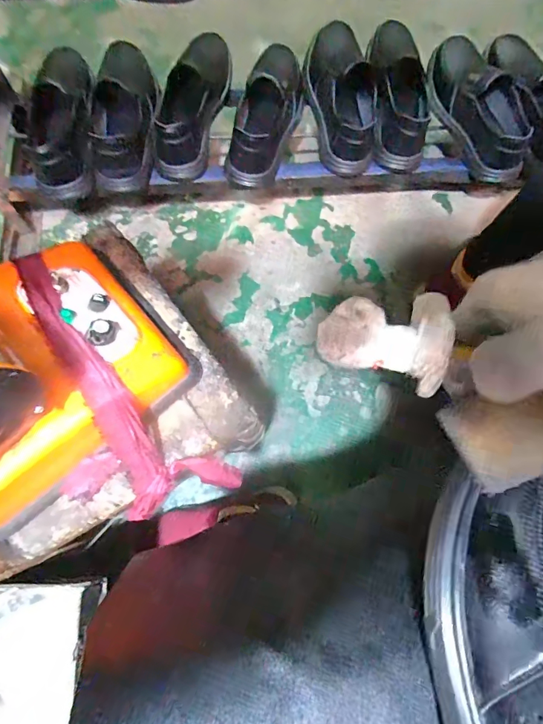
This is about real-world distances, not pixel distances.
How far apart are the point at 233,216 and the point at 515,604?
799mm

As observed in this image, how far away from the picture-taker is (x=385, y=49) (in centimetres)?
77.4

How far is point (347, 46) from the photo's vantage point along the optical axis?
2.498 ft

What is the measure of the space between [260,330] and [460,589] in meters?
0.60

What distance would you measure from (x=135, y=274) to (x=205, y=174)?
0.35m

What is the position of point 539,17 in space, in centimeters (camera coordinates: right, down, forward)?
(65.2, -83.9, 104.7)

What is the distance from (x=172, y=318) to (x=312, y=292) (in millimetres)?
392

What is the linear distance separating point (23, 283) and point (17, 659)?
0.34 meters

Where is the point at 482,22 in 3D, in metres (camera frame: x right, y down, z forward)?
(0.512, -0.827, 1.045)

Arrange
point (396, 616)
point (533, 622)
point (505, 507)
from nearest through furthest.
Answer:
point (533, 622) < point (505, 507) < point (396, 616)

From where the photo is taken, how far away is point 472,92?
28.94 inches

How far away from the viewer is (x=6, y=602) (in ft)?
1.31

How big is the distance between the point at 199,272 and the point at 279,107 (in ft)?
1.04

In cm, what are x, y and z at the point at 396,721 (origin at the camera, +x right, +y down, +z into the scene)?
(7.7, 22.0, 26.4)

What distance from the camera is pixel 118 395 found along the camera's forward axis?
1.170 feet

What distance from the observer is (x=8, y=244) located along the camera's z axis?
31.74 inches

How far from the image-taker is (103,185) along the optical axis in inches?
27.50

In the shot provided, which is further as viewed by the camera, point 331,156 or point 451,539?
point 331,156

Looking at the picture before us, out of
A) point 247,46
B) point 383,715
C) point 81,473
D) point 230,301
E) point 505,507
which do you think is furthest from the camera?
point 247,46

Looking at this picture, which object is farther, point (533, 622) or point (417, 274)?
point (417, 274)

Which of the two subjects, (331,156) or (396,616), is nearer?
(396,616)

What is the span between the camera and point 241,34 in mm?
1061

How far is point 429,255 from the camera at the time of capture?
2.758ft
